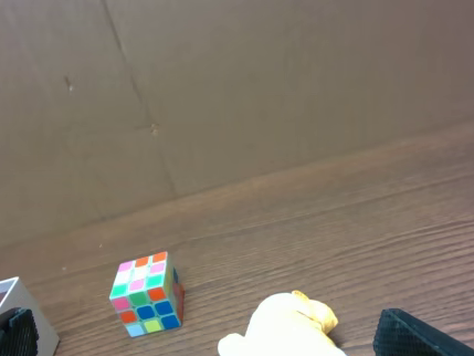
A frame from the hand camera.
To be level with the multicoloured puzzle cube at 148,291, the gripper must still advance 0.200 m.
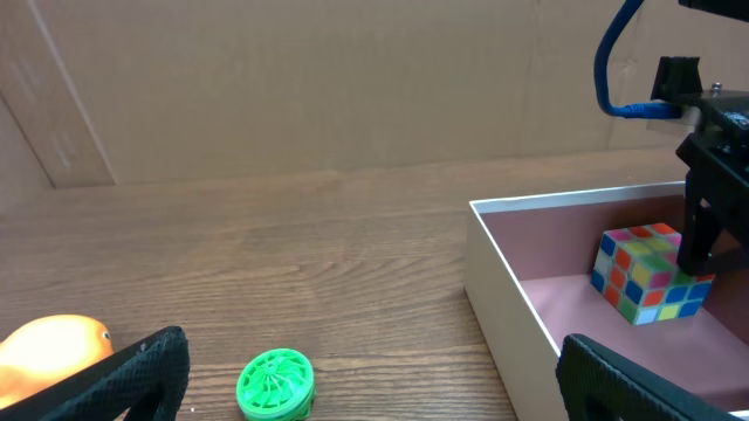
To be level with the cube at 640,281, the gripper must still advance 0.163 m.
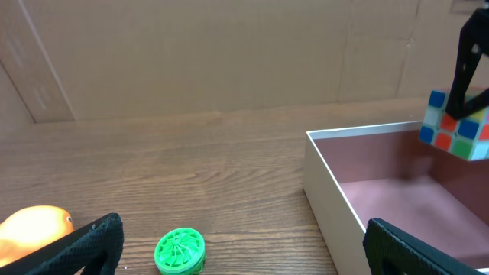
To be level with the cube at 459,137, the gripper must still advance 0.140 m.
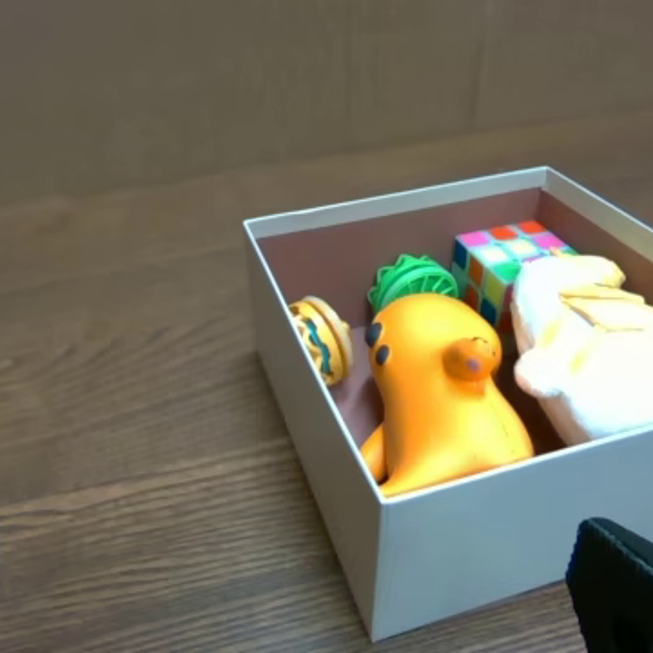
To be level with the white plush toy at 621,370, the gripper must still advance 0.138 m.
